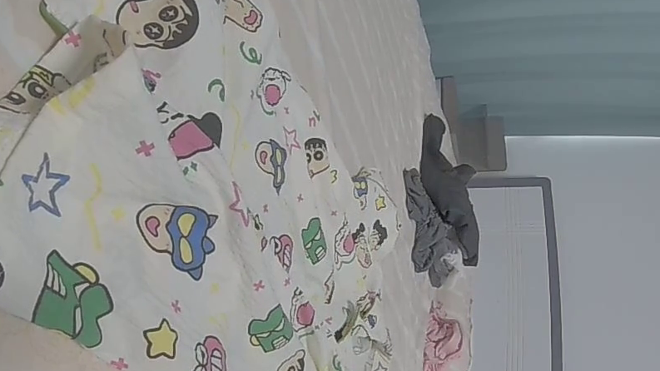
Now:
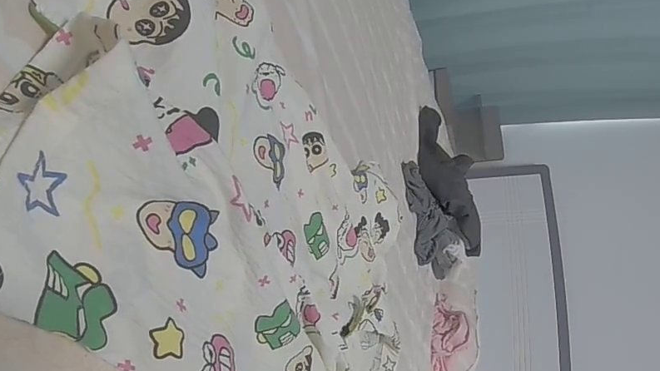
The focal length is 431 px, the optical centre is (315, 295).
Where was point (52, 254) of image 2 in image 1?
[52, 254]
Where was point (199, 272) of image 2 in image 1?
[195, 275]
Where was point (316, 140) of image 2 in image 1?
[318, 146]
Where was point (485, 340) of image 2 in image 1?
[478, 350]
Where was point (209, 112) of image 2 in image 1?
[212, 118]
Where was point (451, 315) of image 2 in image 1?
[445, 323]
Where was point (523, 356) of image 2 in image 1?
[515, 367]
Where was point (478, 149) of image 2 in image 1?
[480, 159]
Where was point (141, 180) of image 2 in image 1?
[142, 183]
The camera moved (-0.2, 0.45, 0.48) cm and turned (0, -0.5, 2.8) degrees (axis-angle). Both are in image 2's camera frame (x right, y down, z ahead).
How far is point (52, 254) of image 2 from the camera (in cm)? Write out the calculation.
In image 1: (52, 254)
Lens distortion: too large to triangulate
Estimated depth ≈ 15.1 cm
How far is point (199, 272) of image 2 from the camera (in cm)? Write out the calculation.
In image 1: (195, 275)
Lens distortion: small
Without the rotation = (195, 275) rotated by (0, 0.5, -2.8) degrees = (198, 281)
Parallax in y = 281 - 272 = 9 px, too small to triangulate
Estimated depth ≈ 23.4 cm
